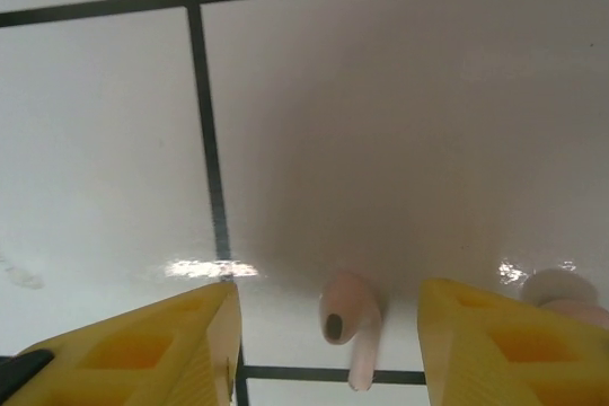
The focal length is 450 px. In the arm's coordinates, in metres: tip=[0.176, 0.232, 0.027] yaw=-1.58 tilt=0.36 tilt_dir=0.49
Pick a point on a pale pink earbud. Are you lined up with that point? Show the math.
Pale pink earbud: pixel (350, 317)
Spot straight below the gripper: (341, 265)
Gap right in the image ≈ 0.003 m
Gap up in the image ≈ -0.009 m
Image right, in the arm's axes = (cos(yaw), sin(yaw)) = (cos(-1.58), sin(-1.58)) = (-0.009, -1.000)
Image up, in the arm's axes = (-sin(yaw), cos(yaw)) = (1.000, -0.009)
Move = gap right * image right + gap up * image up = 0.003 * (-0.009, -1.000) + (-0.009) * (1.000, -0.009) = (-0.009, -0.003) m
Target = tip + move = (0.176, 0.232) + (-0.009, -0.003) = (0.167, 0.229) m
Distance to move = sqrt((-0.009)^2 + (-0.003)^2) = 0.009 m
Lined up (within 0.02 m)? 0.009 < 0.02, so yes
